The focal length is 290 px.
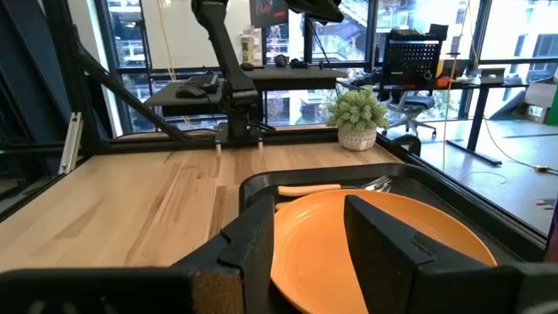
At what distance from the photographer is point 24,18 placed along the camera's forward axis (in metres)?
2.189

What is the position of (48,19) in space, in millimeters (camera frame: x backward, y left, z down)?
(-600, 477, -283)

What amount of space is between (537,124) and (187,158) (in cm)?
517.2

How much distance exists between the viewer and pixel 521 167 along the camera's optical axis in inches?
108.04

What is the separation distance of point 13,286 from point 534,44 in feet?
17.344

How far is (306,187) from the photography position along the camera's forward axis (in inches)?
19.83

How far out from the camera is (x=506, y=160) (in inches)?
114.48

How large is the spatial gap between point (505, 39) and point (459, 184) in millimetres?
4469

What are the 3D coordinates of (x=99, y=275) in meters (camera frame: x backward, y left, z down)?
(-0.034, 0.021, 0.014)

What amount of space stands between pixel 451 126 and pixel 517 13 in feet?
5.512

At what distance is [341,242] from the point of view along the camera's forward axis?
1.234 feet

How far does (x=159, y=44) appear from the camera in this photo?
2.934m

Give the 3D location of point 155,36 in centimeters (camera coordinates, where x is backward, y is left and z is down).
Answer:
(-291.0, 124.4, -121.4)

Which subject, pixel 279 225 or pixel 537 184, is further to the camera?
pixel 537 184

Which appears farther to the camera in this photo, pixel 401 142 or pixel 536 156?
pixel 536 156

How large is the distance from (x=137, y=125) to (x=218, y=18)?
290.7 centimetres

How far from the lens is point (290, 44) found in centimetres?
287.7

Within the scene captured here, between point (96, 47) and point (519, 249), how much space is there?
3684 mm

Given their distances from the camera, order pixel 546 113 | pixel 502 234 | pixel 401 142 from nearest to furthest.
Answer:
pixel 502 234
pixel 401 142
pixel 546 113

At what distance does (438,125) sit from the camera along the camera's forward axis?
3.619 metres

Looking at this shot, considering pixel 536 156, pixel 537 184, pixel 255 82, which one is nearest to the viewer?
pixel 255 82

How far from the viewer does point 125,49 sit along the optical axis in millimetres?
3182

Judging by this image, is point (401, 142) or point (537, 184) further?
point (537, 184)
